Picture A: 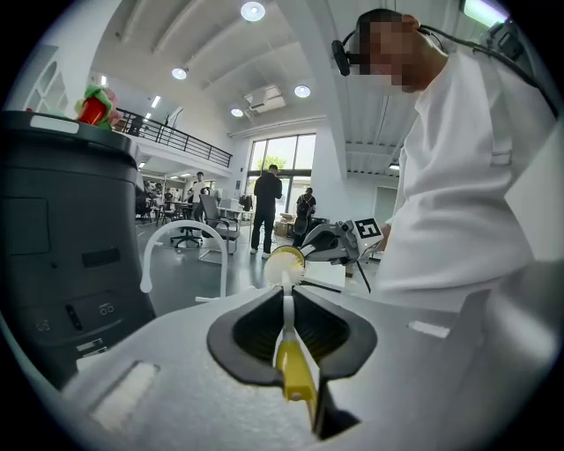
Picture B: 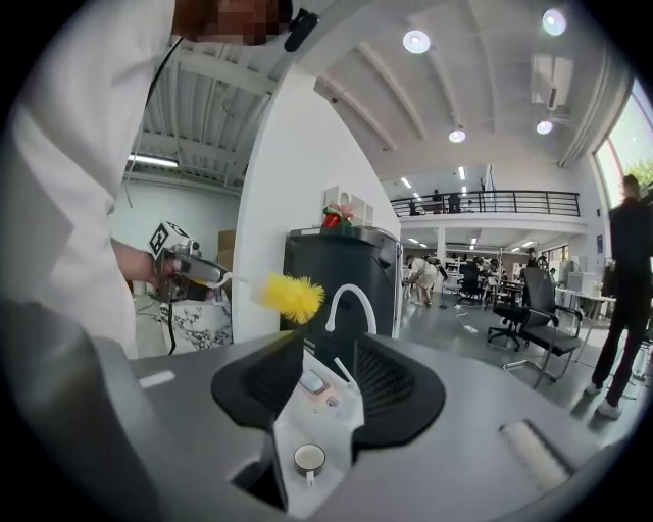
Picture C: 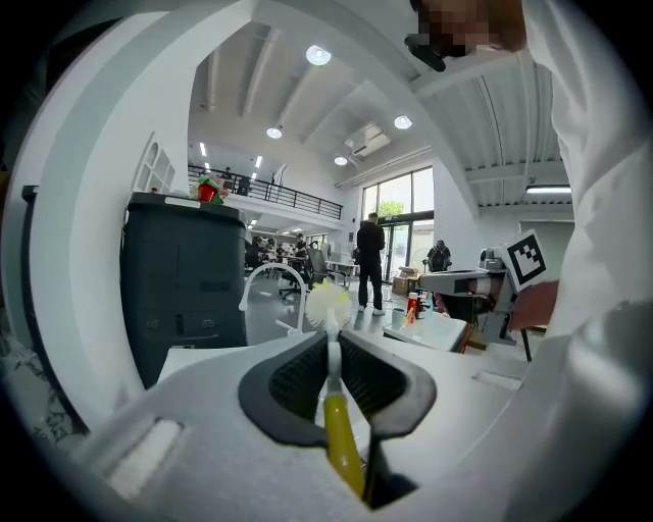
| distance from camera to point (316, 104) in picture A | 381 centimeters |
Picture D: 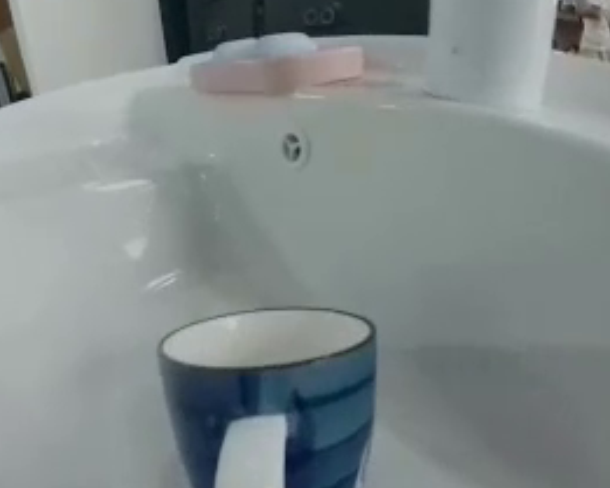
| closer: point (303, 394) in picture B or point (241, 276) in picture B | Point (303, 394) in picture B |
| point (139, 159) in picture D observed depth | 31 centimeters |
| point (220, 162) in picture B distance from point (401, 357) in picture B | 409 centimeters |
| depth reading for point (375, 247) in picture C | 235 centimeters |
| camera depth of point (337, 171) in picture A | 425 centimeters |
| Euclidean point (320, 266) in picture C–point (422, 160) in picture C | 480 centimeters |
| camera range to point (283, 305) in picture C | 241 centimeters |
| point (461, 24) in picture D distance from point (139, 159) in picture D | 27 centimeters |
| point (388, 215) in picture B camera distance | 342 centimeters |
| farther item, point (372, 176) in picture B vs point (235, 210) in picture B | Point (235, 210) in picture B |
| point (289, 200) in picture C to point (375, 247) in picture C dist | 460 centimeters |
